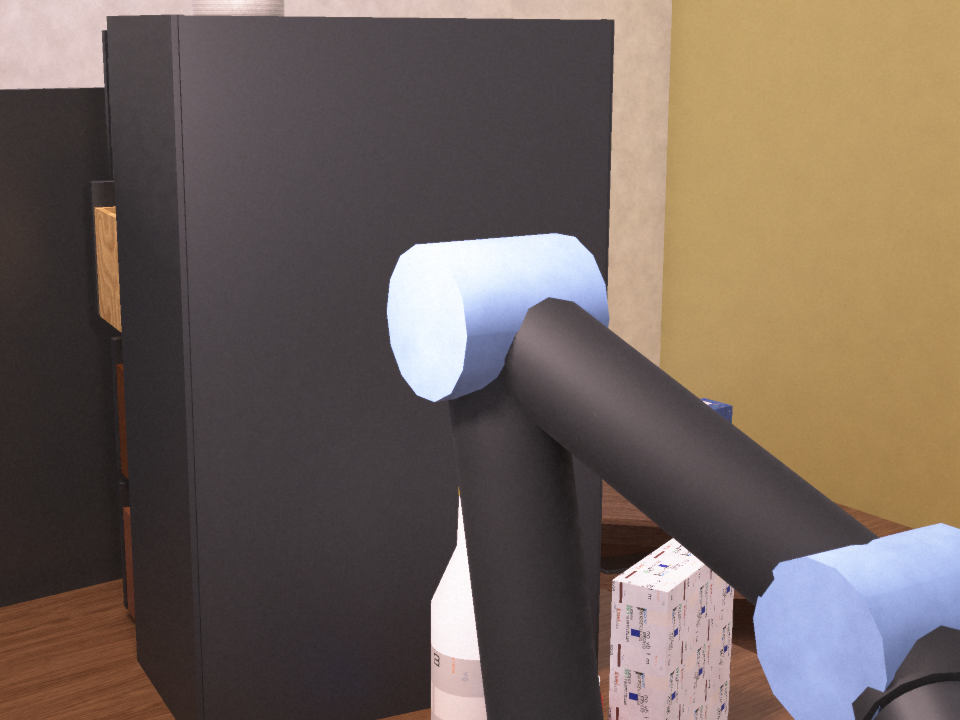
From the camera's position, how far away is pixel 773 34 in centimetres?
504.3

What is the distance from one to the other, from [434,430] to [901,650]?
25.96 inches

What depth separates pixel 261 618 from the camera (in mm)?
1377

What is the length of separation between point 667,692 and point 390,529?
0.307 m

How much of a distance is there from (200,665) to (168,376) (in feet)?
0.884

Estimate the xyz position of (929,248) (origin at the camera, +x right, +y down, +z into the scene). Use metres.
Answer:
(1.413, -0.350, 4.626)

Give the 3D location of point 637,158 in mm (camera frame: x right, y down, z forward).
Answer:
(585, -748, 5465)

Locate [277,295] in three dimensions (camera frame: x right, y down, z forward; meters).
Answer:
(-0.182, -0.058, 1.321)

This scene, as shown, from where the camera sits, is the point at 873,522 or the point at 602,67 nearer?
the point at 602,67

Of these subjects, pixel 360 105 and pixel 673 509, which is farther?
pixel 360 105

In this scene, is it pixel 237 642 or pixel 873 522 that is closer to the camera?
pixel 237 642

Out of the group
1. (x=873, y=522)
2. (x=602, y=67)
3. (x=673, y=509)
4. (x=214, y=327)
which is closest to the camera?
(x=673, y=509)

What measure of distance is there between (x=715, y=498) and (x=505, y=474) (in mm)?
157

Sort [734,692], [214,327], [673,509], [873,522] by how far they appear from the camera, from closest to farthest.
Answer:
[673,509], [214,327], [734,692], [873,522]

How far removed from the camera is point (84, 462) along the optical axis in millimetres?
1814

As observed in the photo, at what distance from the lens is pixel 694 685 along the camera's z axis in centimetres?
136.2

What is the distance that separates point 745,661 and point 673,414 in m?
0.734

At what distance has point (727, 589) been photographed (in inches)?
55.39

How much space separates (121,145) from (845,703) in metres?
0.904

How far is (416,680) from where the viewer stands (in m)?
1.467

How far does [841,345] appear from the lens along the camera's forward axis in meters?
4.966

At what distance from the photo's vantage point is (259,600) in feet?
4.504

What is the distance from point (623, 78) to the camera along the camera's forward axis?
5355 mm
